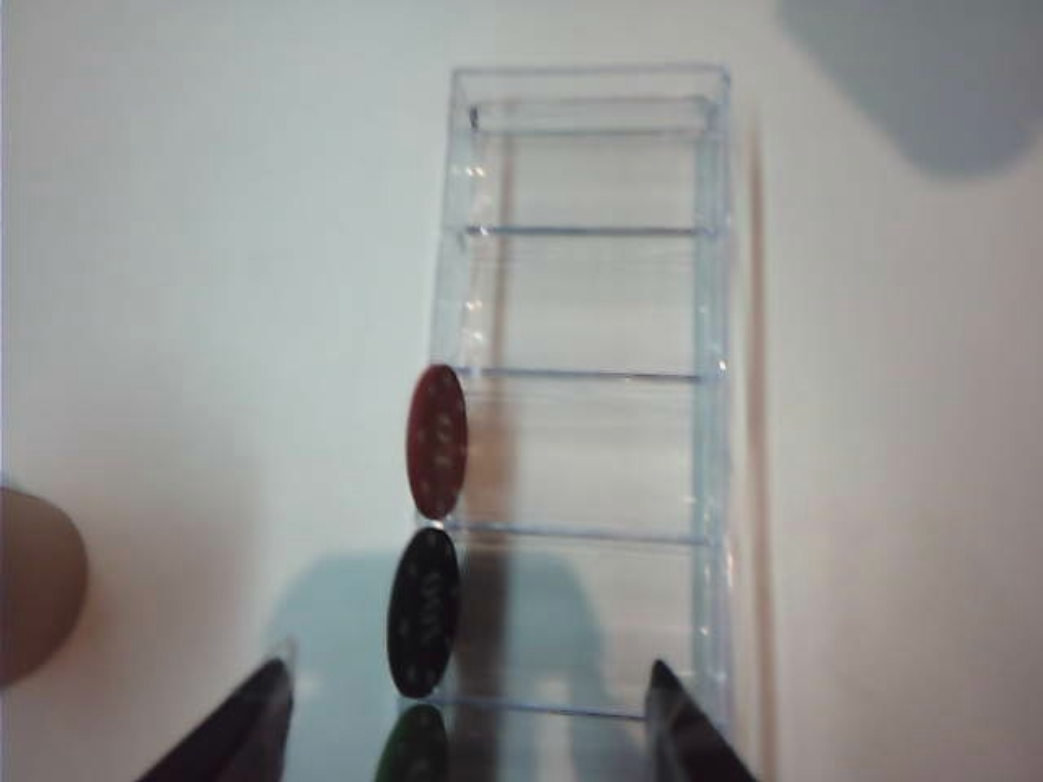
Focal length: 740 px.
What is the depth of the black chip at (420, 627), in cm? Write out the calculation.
Actual size ≈ 3.8 cm
Edges: (412, 698), (433, 527)
Size in the image = sqrt((433 - 412)^2 + (698 - 527)^2) = 172 px
Distance = focal length * actual size / size in the image = 740 * 3.8 / 172 = 16.3 cm
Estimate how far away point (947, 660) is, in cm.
18.1
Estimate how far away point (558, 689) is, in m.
0.188
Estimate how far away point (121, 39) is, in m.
0.251
